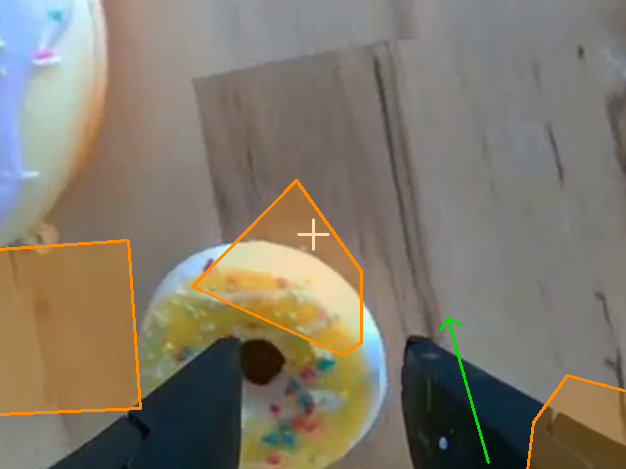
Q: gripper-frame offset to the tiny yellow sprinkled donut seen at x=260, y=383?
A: left: 0.012 meters / down: 0.008 meters / forward: 0.006 meters
